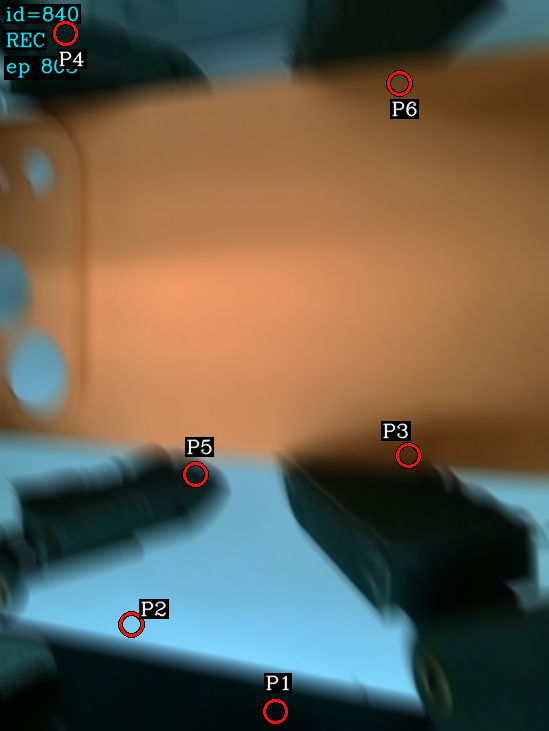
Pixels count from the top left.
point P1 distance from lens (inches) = 11
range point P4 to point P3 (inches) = 4
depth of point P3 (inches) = 3
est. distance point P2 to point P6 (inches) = 8
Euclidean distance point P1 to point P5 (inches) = 8
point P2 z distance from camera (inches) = 8
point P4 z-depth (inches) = 3
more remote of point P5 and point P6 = point P5
